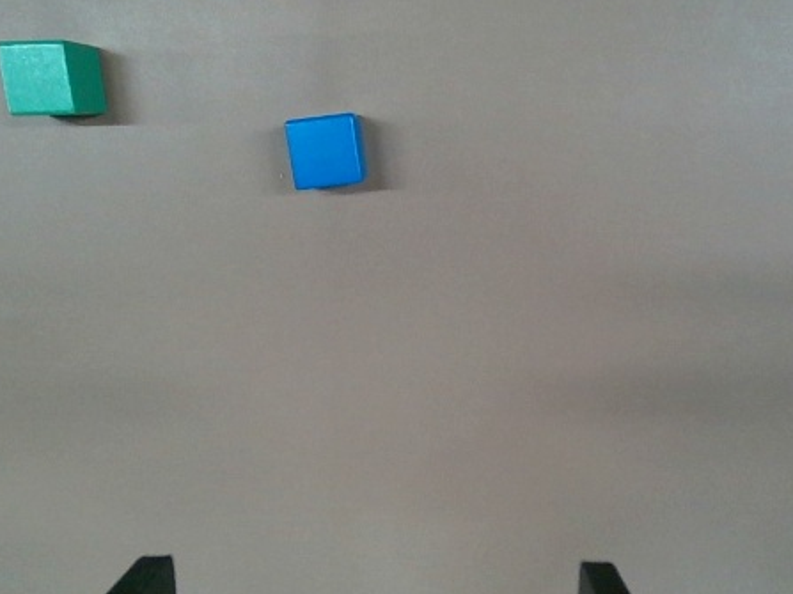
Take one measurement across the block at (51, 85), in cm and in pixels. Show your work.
Actual size ≈ 4.9 cm
Edge pixels: (51, 41), (51, 114)
Size in pixels = 114 - 41 = 73 px
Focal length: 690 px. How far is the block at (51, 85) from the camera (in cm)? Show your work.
Distance = focal length × actual size / size in pixels = 690 × 4.9 / 73 = 46.3 cm
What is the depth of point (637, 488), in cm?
61.9
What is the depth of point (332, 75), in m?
0.523
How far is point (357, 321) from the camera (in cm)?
57.8
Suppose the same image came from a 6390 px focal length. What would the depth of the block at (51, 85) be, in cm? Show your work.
Distance = focal length × actual size / size in pixels = 6390 × 4.9 / 73 = 428.9 cm
